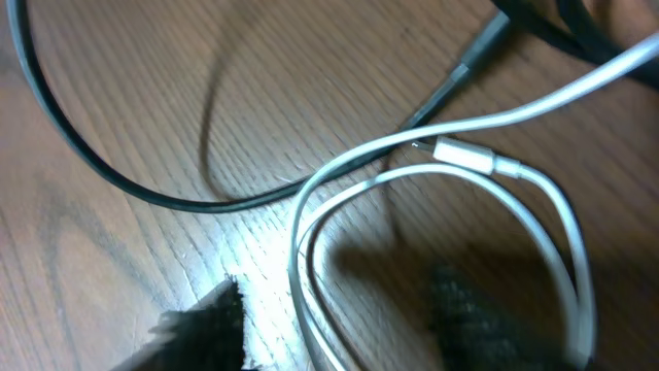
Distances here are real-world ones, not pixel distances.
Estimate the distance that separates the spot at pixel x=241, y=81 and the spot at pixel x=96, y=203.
0.100 meters
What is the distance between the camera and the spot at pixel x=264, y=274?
0.133 meters
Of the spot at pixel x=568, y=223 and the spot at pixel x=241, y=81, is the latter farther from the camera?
yes
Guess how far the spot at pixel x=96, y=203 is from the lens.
0.166 meters
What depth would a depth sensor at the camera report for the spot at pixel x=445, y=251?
0.110 meters
